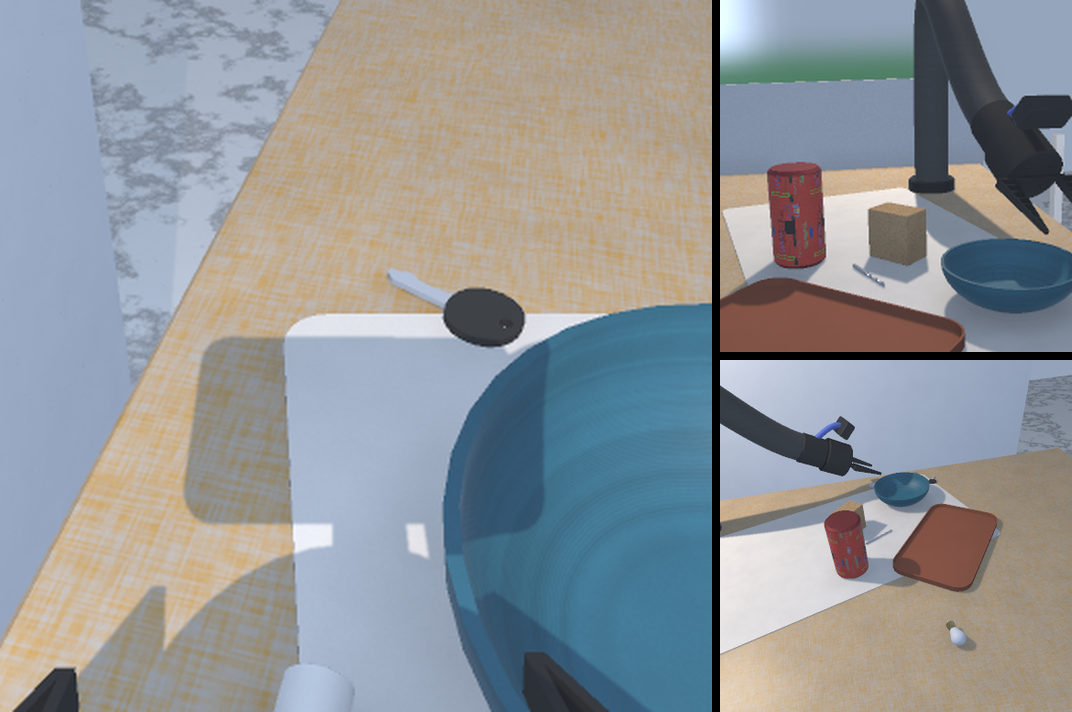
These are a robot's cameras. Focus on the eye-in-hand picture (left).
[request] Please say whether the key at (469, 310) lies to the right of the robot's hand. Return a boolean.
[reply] true
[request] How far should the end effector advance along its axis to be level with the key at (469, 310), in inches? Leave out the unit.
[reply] 5.9
